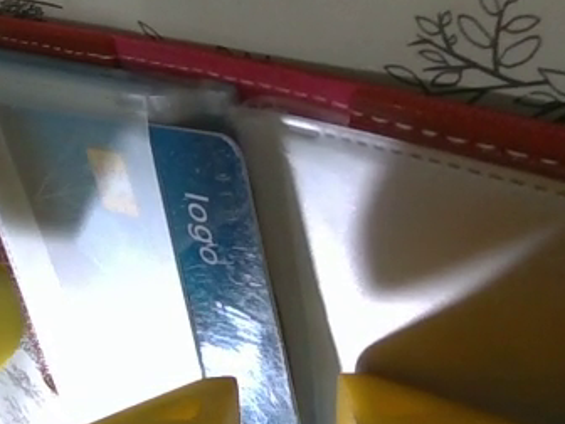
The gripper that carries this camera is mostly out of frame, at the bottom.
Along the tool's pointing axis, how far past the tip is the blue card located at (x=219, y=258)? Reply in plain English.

The blue card located at (x=219, y=258) lies ahead of the gripper tips, along the gripper axis, by 0.5 inches.

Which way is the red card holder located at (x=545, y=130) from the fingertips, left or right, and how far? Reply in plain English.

In the left-right direction, the red card holder located at (x=545, y=130) is displaced from the claw by 1.0 inches to the right.

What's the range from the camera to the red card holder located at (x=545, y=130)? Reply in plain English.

In this image, the depth of the red card holder located at (x=545, y=130) is roughly 2.5 inches.

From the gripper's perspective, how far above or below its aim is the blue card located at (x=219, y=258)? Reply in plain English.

The TCP, moving up or down in the tool frame to center on the blue card located at (x=219, y=258), needs to go 0.7 inches up.

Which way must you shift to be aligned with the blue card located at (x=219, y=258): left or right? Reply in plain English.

Compared with the jaws, the blue card located at (x=219, y=258) is off to the left.

